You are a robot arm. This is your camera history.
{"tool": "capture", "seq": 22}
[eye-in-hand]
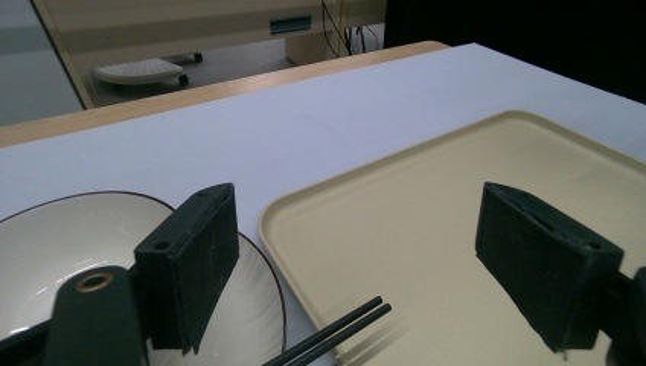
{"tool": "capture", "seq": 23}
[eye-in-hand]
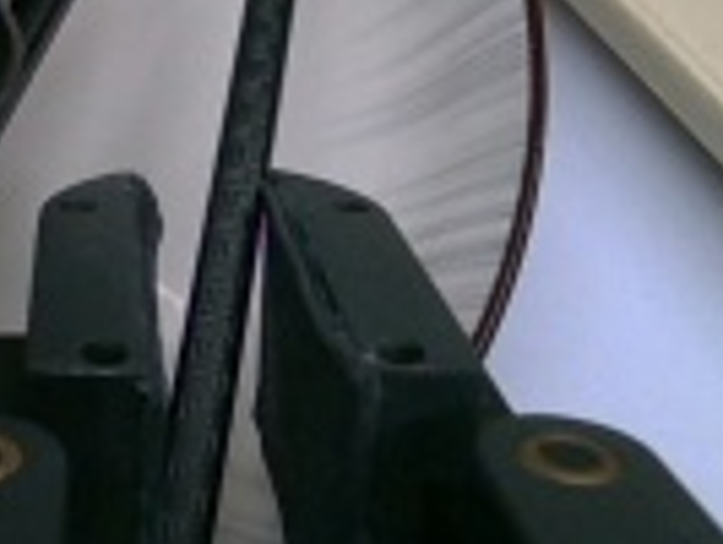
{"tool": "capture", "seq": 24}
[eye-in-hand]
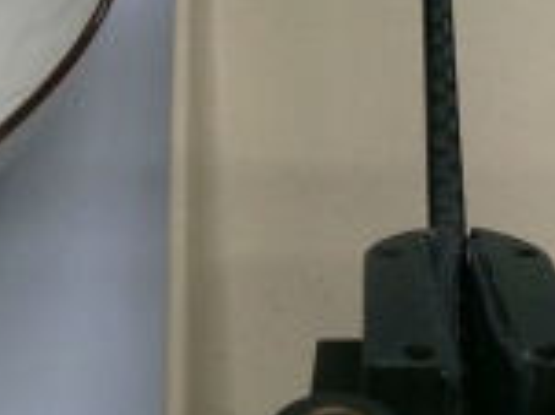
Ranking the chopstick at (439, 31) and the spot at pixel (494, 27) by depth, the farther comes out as the spot at pixel (494, 27).
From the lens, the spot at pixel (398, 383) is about 7.4 cm away.
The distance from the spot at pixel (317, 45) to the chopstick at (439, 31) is 6.4 cm.
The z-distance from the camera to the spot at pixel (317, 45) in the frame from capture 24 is 18.0 cm.
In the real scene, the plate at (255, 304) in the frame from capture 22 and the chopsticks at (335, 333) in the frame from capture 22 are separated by 5.4 cm, point to point.
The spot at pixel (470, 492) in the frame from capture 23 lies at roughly 7.3 cm from the camera.
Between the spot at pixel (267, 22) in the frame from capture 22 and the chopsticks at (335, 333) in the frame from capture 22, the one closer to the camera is the chopsticks at (335, 333) in the frame from capture 22.
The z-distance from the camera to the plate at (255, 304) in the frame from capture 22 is 20.4 cm.
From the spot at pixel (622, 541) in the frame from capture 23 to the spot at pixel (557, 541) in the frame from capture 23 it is 0.3 cm.
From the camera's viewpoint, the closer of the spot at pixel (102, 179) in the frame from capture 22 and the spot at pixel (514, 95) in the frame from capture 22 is the spot at pixel (102, 179) in the frame from capture 22.
